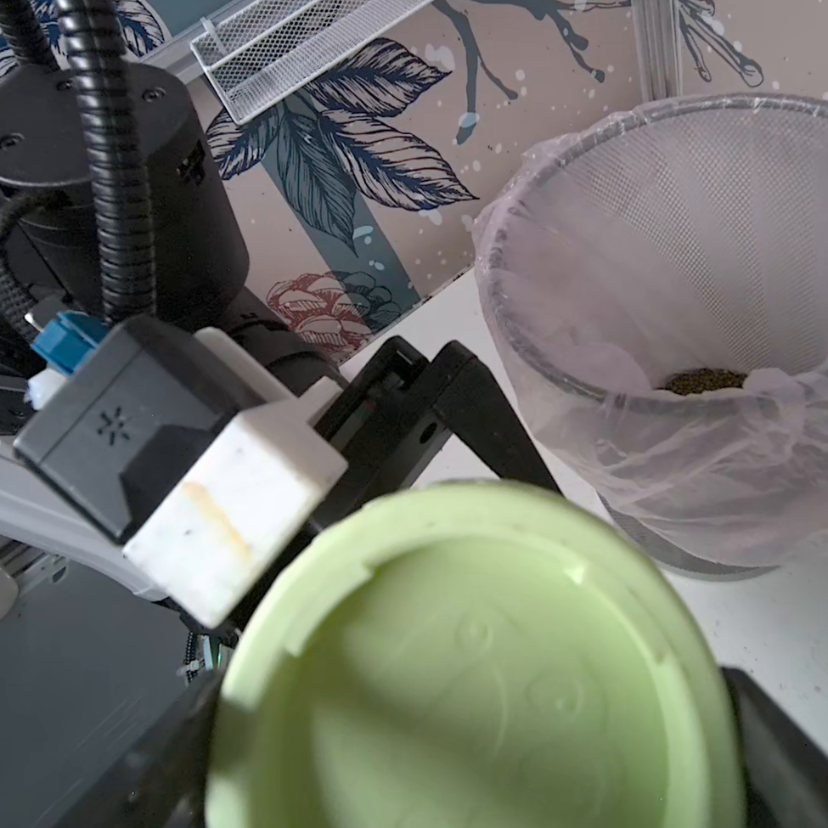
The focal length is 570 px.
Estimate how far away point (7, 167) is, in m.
0.148
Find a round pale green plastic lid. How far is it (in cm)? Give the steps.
Position in the image: (473, 715)
Endpoints: (222, 684), (723, 684)
Size in the image = 723 − 222 = 501 px
Real size ≈ 7.4 cm
Depth = focal length × real size ÷ size in the image = 570 × 7.4 ÷ 501 = 8.4 cm
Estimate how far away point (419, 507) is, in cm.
8.8
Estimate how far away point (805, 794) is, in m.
0.069
